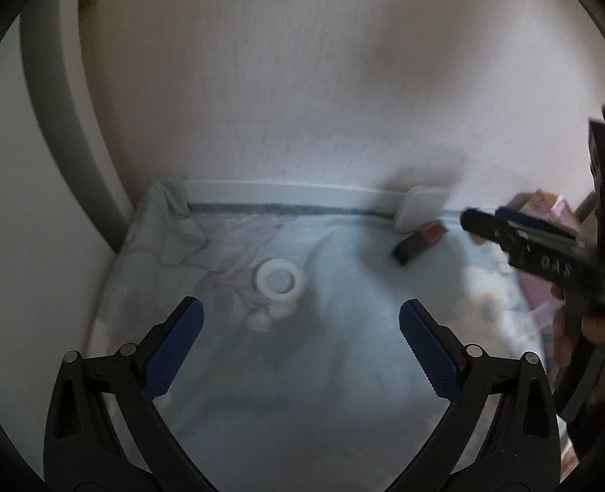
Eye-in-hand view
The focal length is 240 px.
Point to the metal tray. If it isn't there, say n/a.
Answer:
n/a
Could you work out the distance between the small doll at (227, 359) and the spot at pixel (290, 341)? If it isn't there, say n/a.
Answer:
n/a
Can you see the pale floral cloth? Answer yes or no.
Answer:
yes
